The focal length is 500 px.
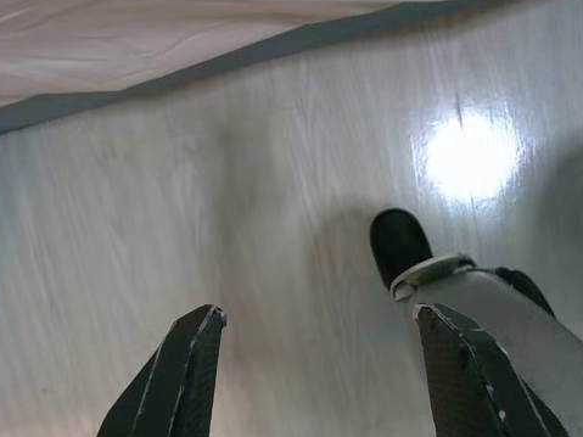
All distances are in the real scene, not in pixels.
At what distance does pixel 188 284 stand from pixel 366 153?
0.983ft

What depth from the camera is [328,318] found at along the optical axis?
647 mm

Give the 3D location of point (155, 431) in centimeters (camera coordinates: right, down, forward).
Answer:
(-2.0, 3.1, 6.9)

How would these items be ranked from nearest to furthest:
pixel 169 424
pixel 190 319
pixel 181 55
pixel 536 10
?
pixel 169 424, pixel 190 319, pixel 181 55, pixel 536 10

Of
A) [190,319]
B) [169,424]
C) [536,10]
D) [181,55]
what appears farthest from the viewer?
[536,10]

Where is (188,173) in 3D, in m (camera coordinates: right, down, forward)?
(-0.140, -0.061, 0.671)

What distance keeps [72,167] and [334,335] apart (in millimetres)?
439

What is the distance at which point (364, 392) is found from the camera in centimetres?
64.8

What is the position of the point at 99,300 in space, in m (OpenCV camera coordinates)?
(-0.283, 0.120, 0.719)

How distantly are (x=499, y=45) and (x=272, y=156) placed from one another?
301 millimetres

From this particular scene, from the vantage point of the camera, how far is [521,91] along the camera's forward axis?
0.593 meters

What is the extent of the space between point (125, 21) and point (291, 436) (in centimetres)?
56.5

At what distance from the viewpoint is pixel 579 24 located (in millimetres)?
575

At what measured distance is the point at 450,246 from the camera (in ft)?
2.015

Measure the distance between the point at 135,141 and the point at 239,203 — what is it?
0.169m

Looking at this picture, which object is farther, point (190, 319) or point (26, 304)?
point (26, 304)

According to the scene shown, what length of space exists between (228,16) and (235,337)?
0.444 m

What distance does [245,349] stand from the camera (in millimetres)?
676

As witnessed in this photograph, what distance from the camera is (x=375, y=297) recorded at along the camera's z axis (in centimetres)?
63.4

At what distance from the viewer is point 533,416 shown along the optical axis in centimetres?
7.4

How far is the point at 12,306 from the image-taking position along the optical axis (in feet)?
2.496

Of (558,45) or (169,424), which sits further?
(558,45)
